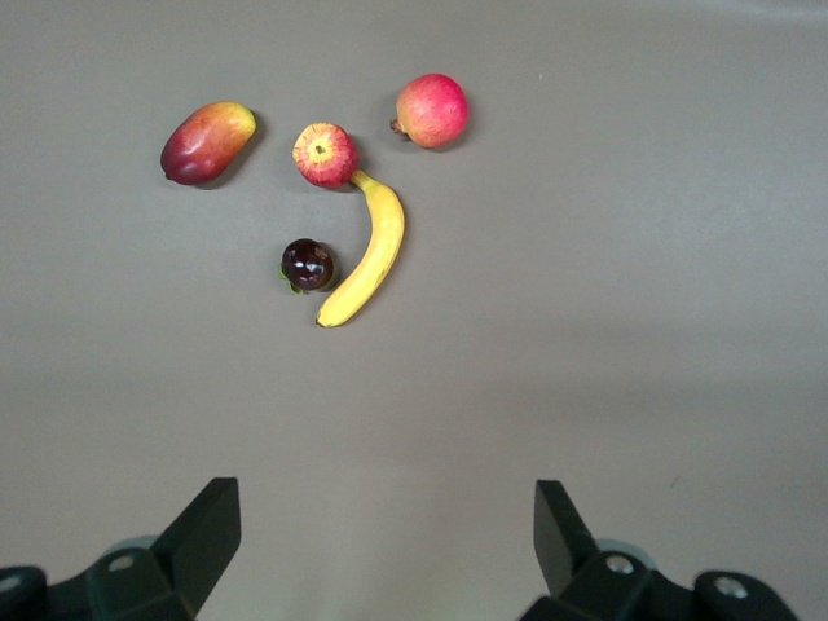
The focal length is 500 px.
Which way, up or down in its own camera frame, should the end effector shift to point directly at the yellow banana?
Up
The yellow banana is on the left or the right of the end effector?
Left
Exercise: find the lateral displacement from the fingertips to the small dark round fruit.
0.116 m to the left
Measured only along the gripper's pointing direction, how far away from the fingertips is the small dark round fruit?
About 0.418 m
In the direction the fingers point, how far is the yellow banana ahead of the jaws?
About 0.428 m
